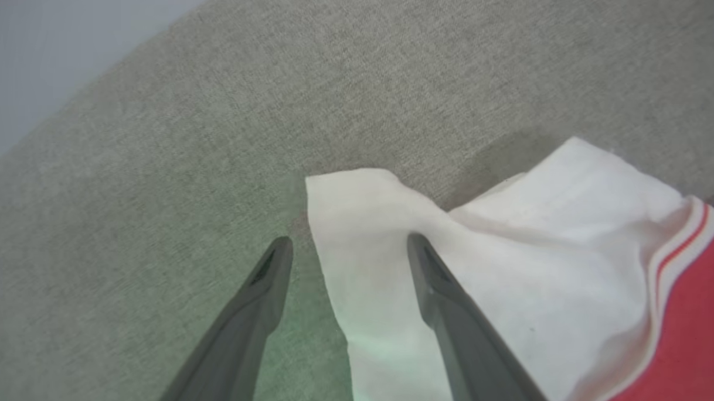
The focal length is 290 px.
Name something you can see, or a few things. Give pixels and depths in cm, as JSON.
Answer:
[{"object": "sleeve", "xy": [537, 228], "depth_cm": 10.8}]

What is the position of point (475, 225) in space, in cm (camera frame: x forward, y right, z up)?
(11.4, 4.7, -1.0)

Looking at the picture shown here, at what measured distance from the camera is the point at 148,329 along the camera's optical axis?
13.1cm

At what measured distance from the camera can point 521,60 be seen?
0.432ft

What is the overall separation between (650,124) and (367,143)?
0.430 ft

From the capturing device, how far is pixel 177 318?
0.131 metres

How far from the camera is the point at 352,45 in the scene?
0.136m

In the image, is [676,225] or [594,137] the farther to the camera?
[594,137]

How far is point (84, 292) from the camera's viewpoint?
13.4 cm

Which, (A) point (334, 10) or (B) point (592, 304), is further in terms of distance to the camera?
(A) point (334, 10)

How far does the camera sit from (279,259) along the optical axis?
92mm

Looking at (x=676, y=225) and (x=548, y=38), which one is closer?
(x=676, y=225)

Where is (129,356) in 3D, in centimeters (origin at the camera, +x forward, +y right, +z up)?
(13.2, -10.8, -7.4)

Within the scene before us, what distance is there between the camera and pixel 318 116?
133 millimetres

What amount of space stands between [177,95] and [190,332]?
11.3cm

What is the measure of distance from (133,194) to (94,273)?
0.140ft

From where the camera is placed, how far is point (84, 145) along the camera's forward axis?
14.0 centimetres
